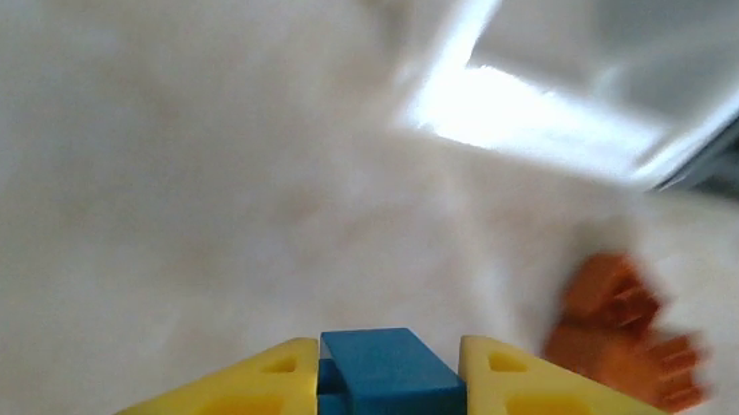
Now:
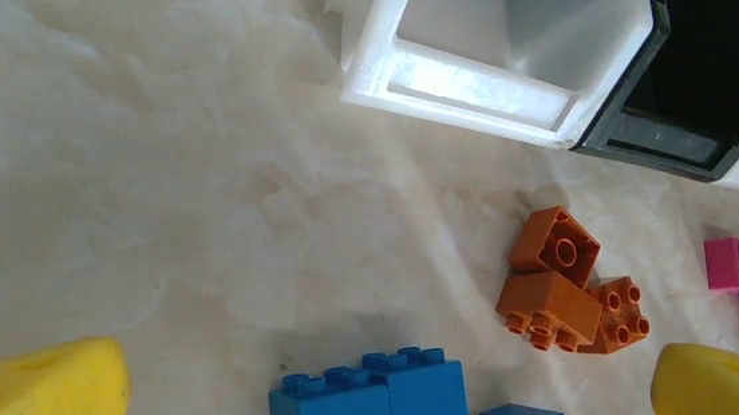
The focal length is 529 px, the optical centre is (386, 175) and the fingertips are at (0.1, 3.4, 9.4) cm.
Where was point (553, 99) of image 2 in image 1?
[646, 132]
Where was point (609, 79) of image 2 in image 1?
[723, 116]
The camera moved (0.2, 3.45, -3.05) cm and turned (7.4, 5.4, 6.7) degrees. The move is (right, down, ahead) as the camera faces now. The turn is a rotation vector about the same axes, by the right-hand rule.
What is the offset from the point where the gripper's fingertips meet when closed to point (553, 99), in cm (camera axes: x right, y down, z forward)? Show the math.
In image 1: (646, 132)
Lens distortion: small
Corrected for the turn = (646, 132) rotated by (-7.4, -5.4, -6.7) degrees = (583, 175)
Disparity in y = 175 − 99 = 76 px
Pixels from centre = 175 − 175 = 0 px
Depth = (focal length × move down − pixels from centre × move ahead) ÷ disparity = (529 × 3.45 − 0 × (-3.05)) ÷ 76 = (1825.05 − 0) ÷ 76 = 1825.05 ÷ 76 = 24.0 cm
Right of the camera = (x − centre x) × depth ÷ focal length = (553 − 386) × 24.0 ÷ 529 = 7.6 cm
Down from the camera = (y − centre y) × depth ÷ focal length = (99 − 175) × 24.0 ÷ 529 = -3.4 cm
From the fingertips = (right, down, depth) − fingertips = (7.6, -3.4, 24.0) − (0.1, 3.4, 9.4) = (7.5, -6.8, 14.6) cm
Between the fingers? no
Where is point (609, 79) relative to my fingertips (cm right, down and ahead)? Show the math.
In image 1: (723, 116)
Lens distortion: small
Corrected for the turn = (723, 116) rotated by (-7.4, -5.4, -6.7) degrees = (649, 152)
Disparity in y = 152 − 79 = 73 px
Pixels from centre = 152 − 175 = -23 px
Depth = (focal length × move down − pixels from centre × move ahead) ÷ disparity = (529 × 3.45 − (-23) × (-3.05)) ÷ 73 = (1825.05 − 70.15) ÷ 73 = 1754.9 ÷ 73 = 24.0 cm
Right of the camera = (x − centre x) × depth ÷ focal length = (609 − 386) × 24.0 ÷ 529 = 10.1 cm
Down from the camera = (y − centre y) × depth ÷ focal length = (79 − 175) × 24.0 ÷ 529 = -4.4 cm
From the fingertips = (right, down, depth) − fingertips = (10.1, -4.4, 24.0) − (0.1, 3.4, 9.4) = (10.0, -7.8, 14.6) cm
Between the fingers? no
